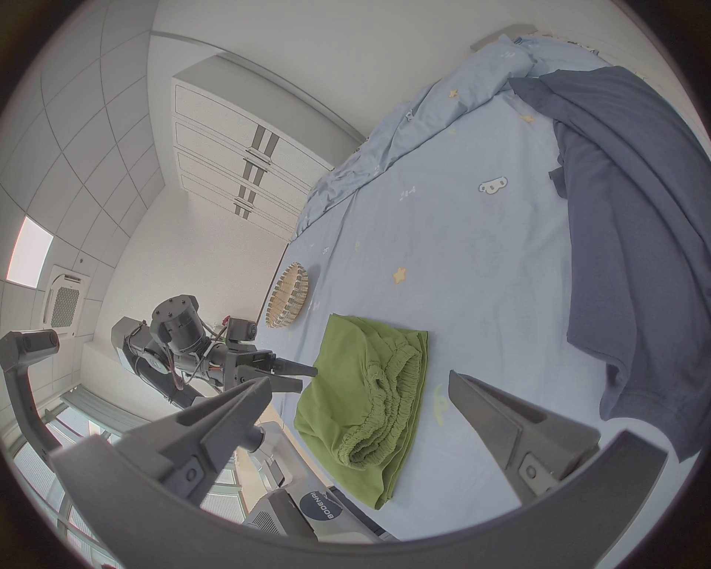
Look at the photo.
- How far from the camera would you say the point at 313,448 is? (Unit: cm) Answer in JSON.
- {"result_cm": 27.8}
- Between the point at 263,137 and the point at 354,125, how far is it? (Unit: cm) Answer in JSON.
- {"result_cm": 78.7}
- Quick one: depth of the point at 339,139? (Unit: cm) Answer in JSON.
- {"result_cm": 138.6}
